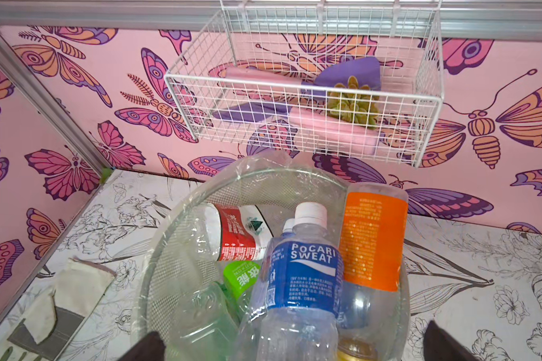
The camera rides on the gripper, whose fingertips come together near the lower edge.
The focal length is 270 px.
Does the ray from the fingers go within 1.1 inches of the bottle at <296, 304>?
No

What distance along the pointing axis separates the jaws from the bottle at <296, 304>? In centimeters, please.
7.5 centimeters

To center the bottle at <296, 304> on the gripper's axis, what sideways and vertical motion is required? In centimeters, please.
0.1 centimeters right, 6.2 centimeters down

